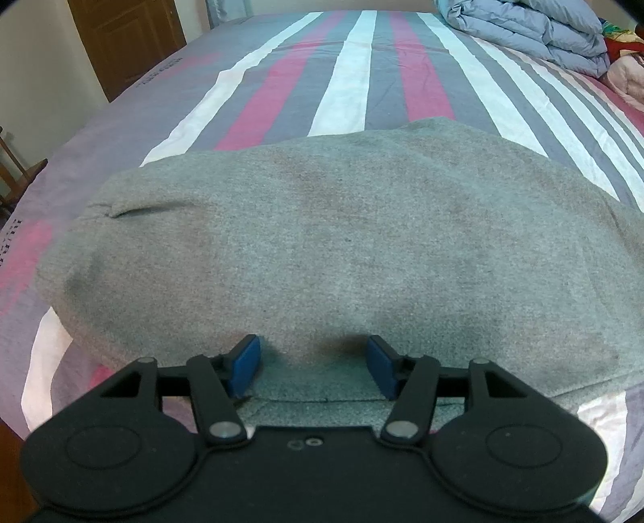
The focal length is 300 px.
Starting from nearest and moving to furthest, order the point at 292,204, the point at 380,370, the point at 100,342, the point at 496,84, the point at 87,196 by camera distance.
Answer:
the point at 380,370 → the point at 100,342 → the point at 292,204 → the point at 87,196 → the point at 496,84

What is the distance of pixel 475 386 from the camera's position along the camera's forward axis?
2.90 inches

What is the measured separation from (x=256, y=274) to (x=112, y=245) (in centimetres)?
10.6

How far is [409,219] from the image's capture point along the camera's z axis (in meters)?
0.176

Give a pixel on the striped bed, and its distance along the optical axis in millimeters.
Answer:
(362, 81), 330 millimeters

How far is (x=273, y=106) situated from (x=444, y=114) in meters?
0.196

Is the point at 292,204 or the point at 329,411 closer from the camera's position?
the point at 329,411

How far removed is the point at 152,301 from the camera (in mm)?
145

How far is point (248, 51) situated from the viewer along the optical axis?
1.624ft

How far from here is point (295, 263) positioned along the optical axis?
161 mm

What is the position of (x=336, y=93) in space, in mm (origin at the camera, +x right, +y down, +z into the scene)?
(28, -217, 314)

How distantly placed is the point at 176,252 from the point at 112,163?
0.267 meters

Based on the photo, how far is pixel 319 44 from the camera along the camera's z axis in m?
0.463

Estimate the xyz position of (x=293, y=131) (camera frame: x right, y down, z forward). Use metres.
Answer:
(-0.020, -0.139, 0.272)

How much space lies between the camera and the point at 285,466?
5.0 centimetres

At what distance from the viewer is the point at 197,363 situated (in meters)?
0.091

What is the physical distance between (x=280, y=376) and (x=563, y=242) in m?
0.214

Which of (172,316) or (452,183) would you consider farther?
(452,183)
